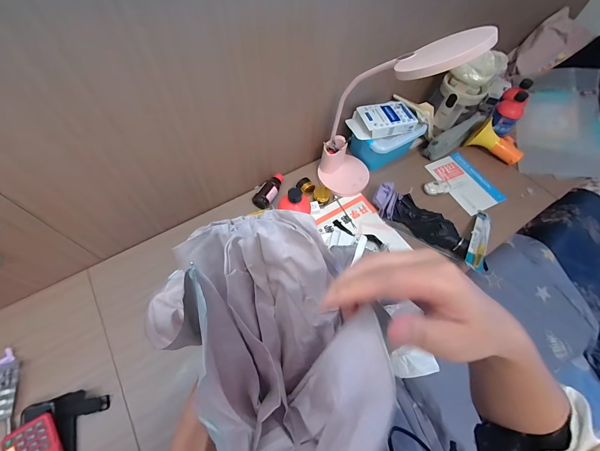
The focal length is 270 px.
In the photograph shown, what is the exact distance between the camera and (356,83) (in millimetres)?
552

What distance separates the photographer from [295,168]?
30.55 inches

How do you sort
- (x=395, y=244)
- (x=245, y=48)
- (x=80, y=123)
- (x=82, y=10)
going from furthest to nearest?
(x=395, y=244) > (x=245, y=48) > (x=80, y=123) > (x=82, y=10)

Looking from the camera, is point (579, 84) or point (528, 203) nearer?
point (528, 203)

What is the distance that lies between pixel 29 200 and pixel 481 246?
2.923ft

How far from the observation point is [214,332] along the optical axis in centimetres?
22.4

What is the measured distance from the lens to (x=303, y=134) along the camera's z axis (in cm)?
70.2

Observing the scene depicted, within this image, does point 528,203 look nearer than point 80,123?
No

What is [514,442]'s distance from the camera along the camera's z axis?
0.24 meters

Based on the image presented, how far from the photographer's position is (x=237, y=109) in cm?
51.8

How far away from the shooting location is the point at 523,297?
2.537 feet

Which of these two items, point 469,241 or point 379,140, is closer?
point 469,241

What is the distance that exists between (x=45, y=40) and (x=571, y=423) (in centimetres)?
67.0

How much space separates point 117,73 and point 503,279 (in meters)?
1.01

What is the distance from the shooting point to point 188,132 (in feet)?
1.64

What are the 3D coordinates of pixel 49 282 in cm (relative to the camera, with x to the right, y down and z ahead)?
(-53.5, 12.2, 57.2)

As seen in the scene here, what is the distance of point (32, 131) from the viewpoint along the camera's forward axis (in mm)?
373

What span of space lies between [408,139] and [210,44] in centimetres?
55.4

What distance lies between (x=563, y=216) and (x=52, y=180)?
1406 millimetres

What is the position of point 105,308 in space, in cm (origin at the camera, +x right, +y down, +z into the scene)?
(-41.4, 17.8, 57.0)

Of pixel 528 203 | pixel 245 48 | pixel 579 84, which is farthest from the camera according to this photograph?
pixel 579 84

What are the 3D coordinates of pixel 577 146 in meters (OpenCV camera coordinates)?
(0.882, -0.251, 0.850)

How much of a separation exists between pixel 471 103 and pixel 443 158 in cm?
16.2
